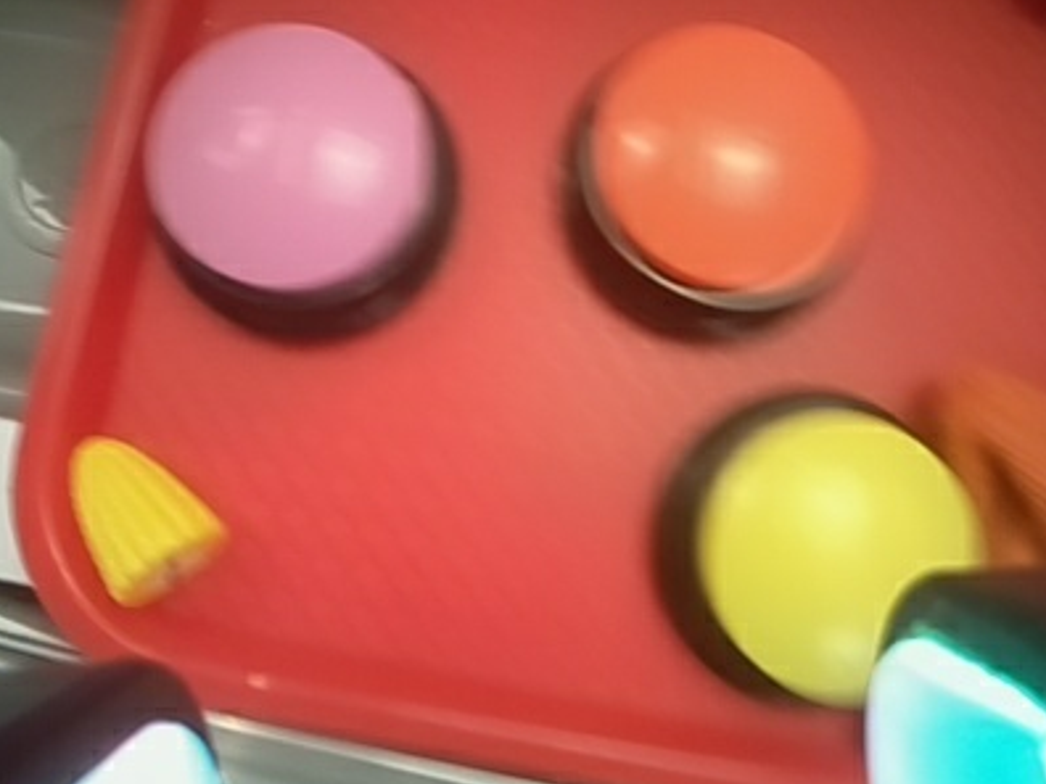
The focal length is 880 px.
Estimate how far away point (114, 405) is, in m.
0.243
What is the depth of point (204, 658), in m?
0.224
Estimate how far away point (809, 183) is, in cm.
23.4
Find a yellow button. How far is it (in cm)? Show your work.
Location: (833, 547)
Edges: (705, 661), (902, 426)
Size in the image = sqrt((902 - 705)^2 + (661 - 426)^2) = 307 px
Real size: about 8.4 cm
Distance from the camera = focal length * real size / size in the image = 880 * 8.4 / 307 = 24.1 cm
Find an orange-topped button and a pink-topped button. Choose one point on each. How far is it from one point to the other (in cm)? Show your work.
Orange-topped button: pixel (727, 162), depth: about 23.1 cm
Pink-topped button: pixel (289, 162), depth: about 22.1 cm
Difference in the image plane: about 11.4 cm
Depth difference = 23.1 - 22.1 = 1.0 cm
Straight-line distance = sqrt(difference in the image plane^2 + depth difference^2) = sqrt(11.4^2 + 1.0^2) = 11.4 cm
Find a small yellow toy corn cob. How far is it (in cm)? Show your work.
Location: (138, 518)
Edges: (90, 557), (172, 475)
Size in the image = sqrt((172 - 90)^2 + (557 - 475)^2) = 116 px
Real size: about 3.1 cm
Distance from the camera = focal length * real size / size in the image = 880 * 3.1 / 116 = 23.5 cm
